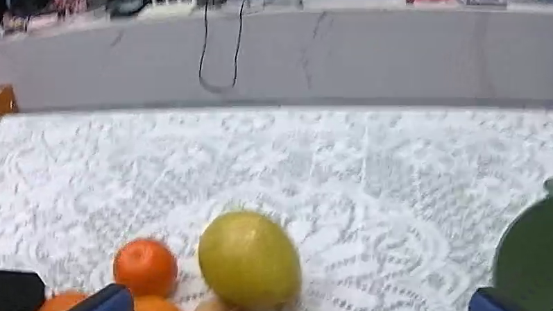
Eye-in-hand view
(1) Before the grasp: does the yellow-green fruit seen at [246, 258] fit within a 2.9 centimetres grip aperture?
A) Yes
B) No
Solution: B
